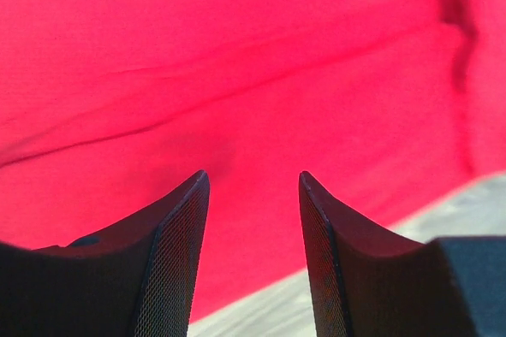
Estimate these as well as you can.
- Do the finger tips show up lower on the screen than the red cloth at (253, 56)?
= yes
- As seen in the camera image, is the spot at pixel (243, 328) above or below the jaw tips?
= below
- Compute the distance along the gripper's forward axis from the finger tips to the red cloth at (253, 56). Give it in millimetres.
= 57
